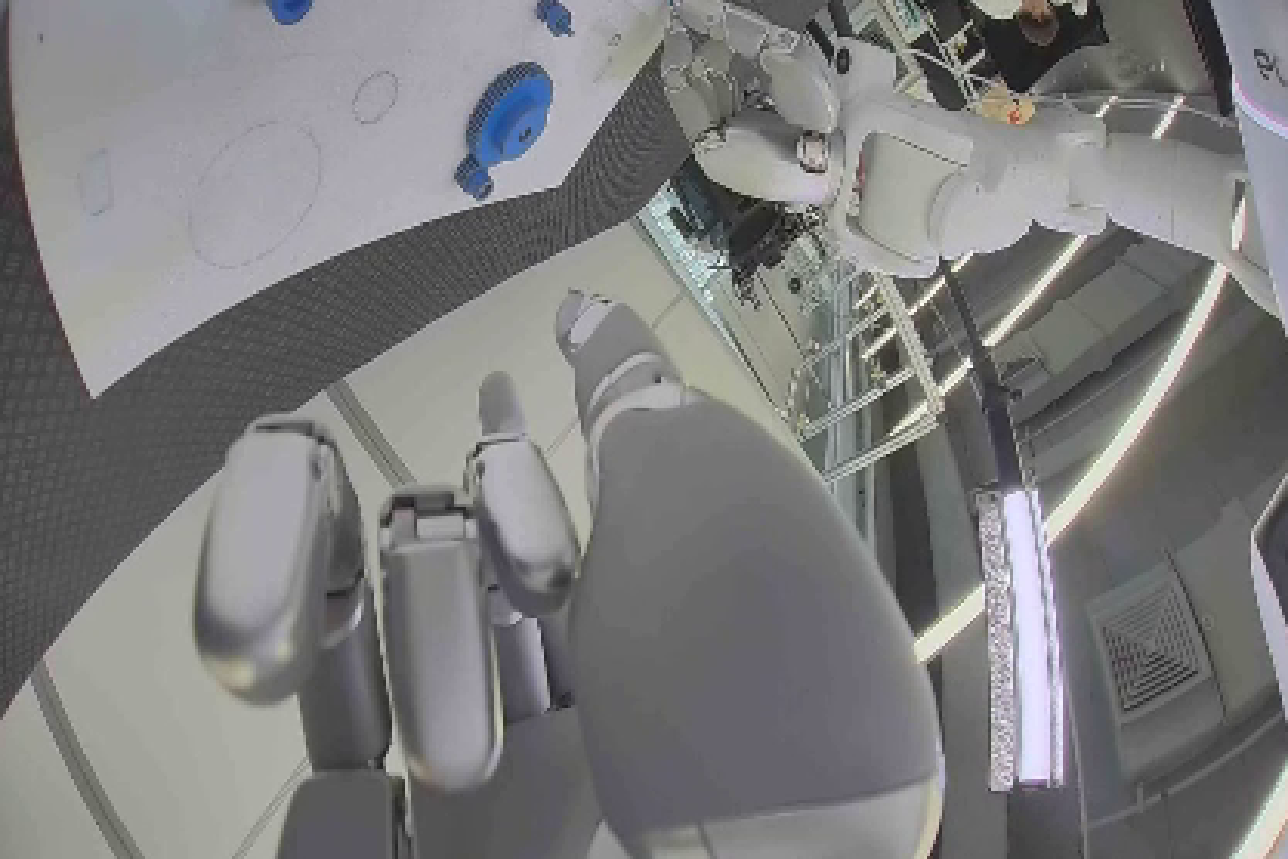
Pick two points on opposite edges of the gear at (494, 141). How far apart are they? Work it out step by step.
True size ≈ 7.5 cm
Edges: (466, 189), (539, 67)
Size in the image = sqrt((539 - 466)^2 + (189 - 67)^2) = 142 px
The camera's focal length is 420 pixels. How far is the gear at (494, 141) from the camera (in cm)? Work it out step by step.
Depth = focal length * true size / size in the image = 420 * 7.5 / 142 = 22.2 cm
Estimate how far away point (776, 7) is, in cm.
34.5
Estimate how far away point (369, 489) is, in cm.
88.8
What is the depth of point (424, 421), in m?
1.005
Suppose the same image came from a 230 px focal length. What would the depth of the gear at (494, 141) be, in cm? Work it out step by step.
Depth = focal length * true size / size in the image = 230 * 7.5 / 142 = 12.1 cm
